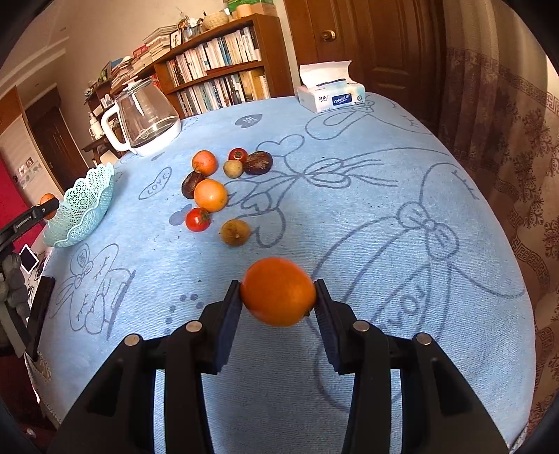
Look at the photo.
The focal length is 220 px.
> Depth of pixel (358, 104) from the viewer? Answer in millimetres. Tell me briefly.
387 mm.
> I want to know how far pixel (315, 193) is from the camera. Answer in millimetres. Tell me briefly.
233 mm from the camera.
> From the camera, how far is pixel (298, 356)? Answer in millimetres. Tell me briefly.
Roughly 130 mm from the viewpoint.
